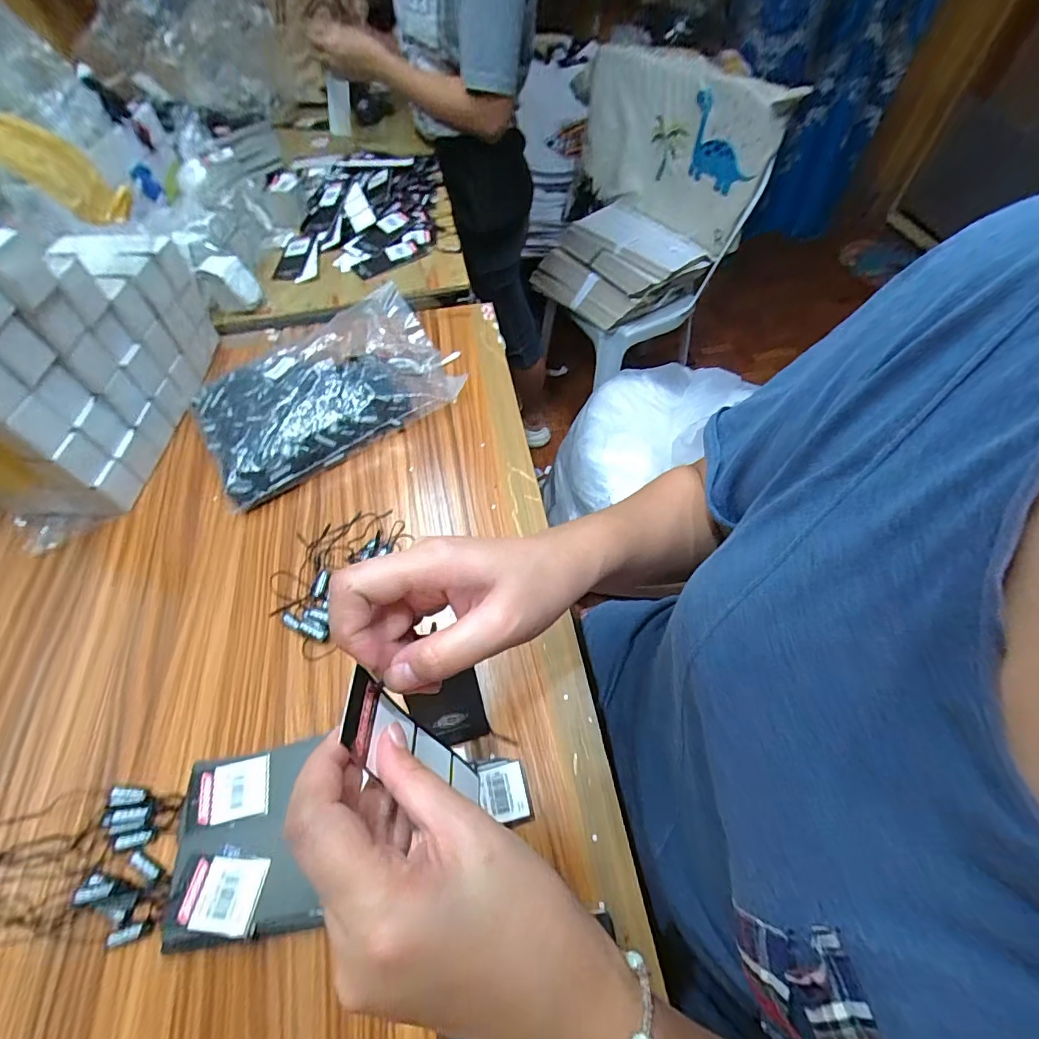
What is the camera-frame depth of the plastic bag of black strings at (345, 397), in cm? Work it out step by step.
Edge pixels: (213, 458), (429, 338)
Real span across the line of sight ≈ 27.7 cm
Span in the image = √((429 - 213)² + (458 - 338)²) = 247 px
Focal length ≈ 470 px
Depth = focal length · real span / span in the image = 470 · 27.7 / 247 = 52.7 cm
